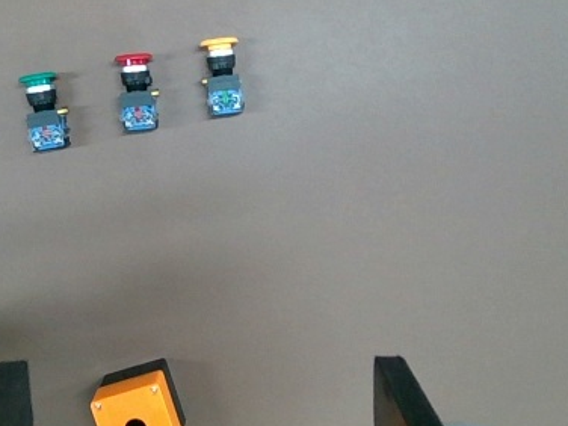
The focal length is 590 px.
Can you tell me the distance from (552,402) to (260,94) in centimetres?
47.3

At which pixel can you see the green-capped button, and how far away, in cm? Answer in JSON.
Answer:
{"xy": [43, 112], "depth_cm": 56.1}

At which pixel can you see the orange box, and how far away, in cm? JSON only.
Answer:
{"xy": [138, 416], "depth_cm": 59.0}

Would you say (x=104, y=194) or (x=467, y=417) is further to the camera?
(x=467, y=417)

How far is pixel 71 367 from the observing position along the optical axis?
0.642 metres

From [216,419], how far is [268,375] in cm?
7.6

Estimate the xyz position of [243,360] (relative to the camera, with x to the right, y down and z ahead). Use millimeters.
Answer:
(-45, 160, 657)

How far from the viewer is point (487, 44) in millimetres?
616

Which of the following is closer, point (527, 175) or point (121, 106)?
point (121, 106)

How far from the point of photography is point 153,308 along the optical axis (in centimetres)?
63.8

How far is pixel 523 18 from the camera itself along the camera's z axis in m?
0.614

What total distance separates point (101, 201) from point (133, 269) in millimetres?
81

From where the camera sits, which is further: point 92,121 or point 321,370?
point 321,370

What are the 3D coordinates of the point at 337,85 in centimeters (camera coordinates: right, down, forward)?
(5.6, -13.5, 61.1)

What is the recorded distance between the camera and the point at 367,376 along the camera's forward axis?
67.3 cm

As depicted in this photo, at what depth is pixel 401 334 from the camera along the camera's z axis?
2.187ft

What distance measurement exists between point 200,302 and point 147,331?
0.066 m

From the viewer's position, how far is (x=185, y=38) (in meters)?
0.588

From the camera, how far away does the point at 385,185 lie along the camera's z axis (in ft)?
2.082
